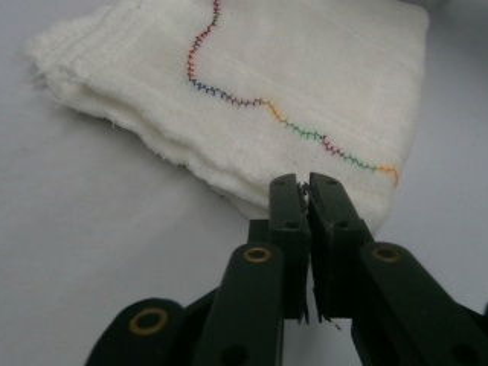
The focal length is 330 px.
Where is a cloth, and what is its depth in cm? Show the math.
Location: (263, 87)
Edge pixels: (44, 77), (417, 118)
Size in pixels = √((417 - 44)² + (118 - 77)²) = 375 px
Actual size ≈ 16.0 cm
Depth = focal length · actual size / size in pixels = 330 · 16.0 / 375 = 14.1 cm
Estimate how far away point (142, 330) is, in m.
0.054
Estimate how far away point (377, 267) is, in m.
0.065
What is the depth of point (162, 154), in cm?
12.2
